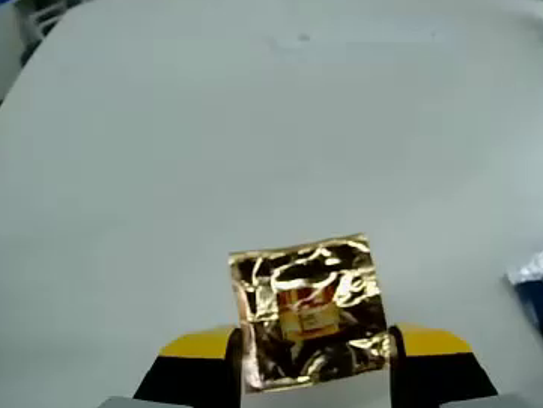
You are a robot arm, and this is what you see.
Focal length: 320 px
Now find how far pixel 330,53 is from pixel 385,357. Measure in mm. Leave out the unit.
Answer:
352
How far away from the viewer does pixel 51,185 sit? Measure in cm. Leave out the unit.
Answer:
25
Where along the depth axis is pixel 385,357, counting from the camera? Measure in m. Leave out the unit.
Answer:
0.12
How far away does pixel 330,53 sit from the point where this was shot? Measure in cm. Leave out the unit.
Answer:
36
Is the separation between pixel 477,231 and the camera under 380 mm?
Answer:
yes
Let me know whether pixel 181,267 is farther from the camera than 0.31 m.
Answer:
no
